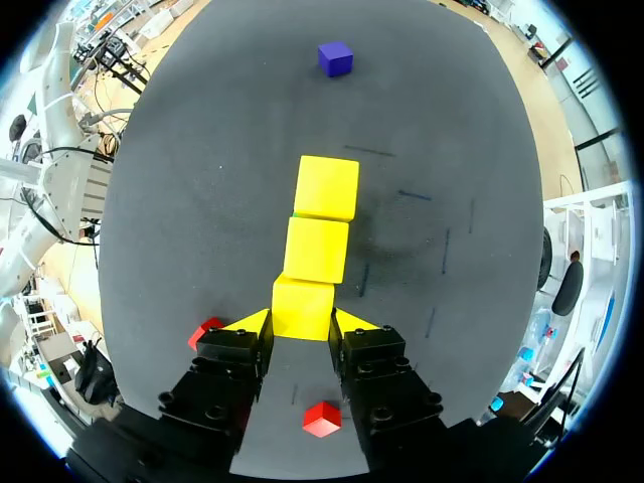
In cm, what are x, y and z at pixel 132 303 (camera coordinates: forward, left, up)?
(20.7, 24.2, -9.5)

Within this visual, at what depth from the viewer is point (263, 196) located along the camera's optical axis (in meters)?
0.20

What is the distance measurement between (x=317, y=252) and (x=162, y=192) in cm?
21.2

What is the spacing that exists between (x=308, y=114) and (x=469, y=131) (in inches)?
7.75

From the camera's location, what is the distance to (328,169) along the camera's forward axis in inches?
3.94

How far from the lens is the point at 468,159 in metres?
0.18

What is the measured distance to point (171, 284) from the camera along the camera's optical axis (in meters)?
0.20

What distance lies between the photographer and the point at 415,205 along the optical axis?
7.29 inches

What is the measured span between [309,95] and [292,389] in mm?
324

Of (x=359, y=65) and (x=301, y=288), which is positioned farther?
(x=359, y=65)

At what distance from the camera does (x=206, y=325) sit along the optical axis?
0.576ft

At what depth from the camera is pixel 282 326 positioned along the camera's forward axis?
0.10 meters

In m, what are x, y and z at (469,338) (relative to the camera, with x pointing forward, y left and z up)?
(0.175, -0.191, -0.124)

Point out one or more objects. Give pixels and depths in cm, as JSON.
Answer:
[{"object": "end yellow cube", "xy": [303, 307], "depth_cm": 10.2}]

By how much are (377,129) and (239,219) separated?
0.17m

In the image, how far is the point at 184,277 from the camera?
0.656 feet

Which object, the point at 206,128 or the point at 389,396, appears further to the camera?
the point at 206,128

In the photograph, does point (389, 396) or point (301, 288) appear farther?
point (301, 288)
